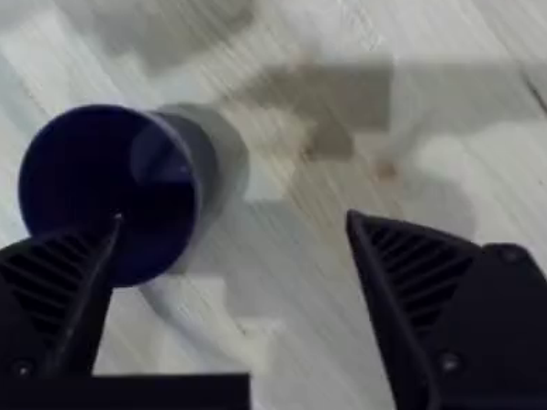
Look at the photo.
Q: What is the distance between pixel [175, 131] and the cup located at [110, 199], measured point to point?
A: About 68 mm.
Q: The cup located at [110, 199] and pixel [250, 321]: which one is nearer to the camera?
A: The cup located at [110, 199].
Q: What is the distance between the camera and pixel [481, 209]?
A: About 296 mm.
